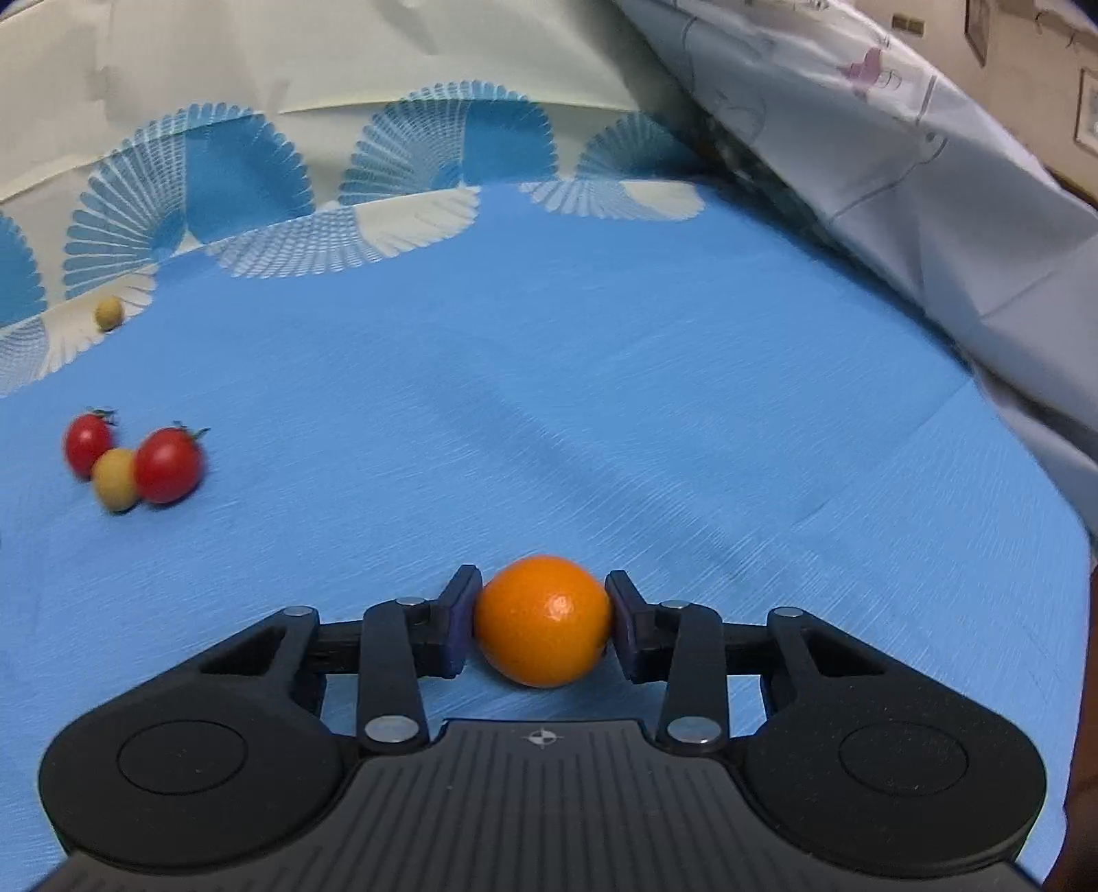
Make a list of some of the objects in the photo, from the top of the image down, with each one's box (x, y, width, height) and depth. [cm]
1. red cherry tomato: [134, 425, 71, 79], 17.2 cm
2. small yellow ball: [91, 448, 48, 65], 16.5 cm

